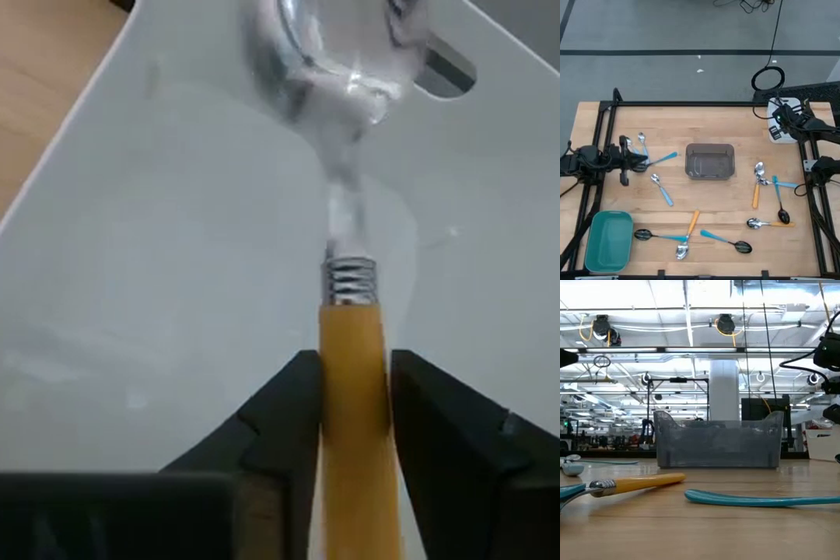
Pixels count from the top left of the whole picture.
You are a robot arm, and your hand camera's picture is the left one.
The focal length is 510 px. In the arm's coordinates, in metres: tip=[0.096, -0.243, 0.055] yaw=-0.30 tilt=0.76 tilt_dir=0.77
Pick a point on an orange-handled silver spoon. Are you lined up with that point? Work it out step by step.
Orange-handled silver spoon: at (352, 318)
Where the gripper would land if lowered straight down: (354, 368)
Gap right in the picture ≈ -0.006 m
Gap up in the picture ≈ 0.009 m
Picture right, in the arm's axes = (cos(yaw), sin(yaw)) = (cos(-0.30), sin(-0.30)) = (0.955, -0.296)
Picture up, in the arm's axes = (-sin(yaw), cos(yaw)) = (0.296, 0.955)
Move = gap right · picture right + gap up · picture up = -0.006 · (0.955, -0.296) + 0.009 · (0.296, 0.955) = (-0.003, 0.010) m
Target = tip + move = (0.096, -0.243) + (-0.003, 0.010) = (0.093, -0.233) m
Length of the move = √((-0.003)² + 0.010²) = 0.010 m
Lined up (within 0.02 m)? 0.010 < 0.02, so yes
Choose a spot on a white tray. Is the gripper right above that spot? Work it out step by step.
White tray: at (116, 342)
Where the gripper would land if lowered straight down: (354, 368)
Gap right in the picture ≈ -0.045 m
Gap up in the picture ≈ 0.012 m
Picture right, in the arm's axes = (cos(yaw), sin(yaw)) = (cos(-0.30), sin(-0.30)) = (0.955, -0.296)
Picture up, in the arm's axes = (-sin(yaw), cos(yaw)) = (0.296, 0.955)
Move = gap right · picture right + gap up · picture up = -0.045 · (0.955, -0.296) + 0.012 · (0.296, 0.955) = (-0.039, 0.025) m
Target = tip + move = (0.096, -0.243) + (-0.039, 0.025) = (0.057, -0.218) m
Length of the move = √((-0.039)² + 0.025²) = 0.046 m
Lined up (within 0.02 m)? 0.046 ≥ 0.02, so no
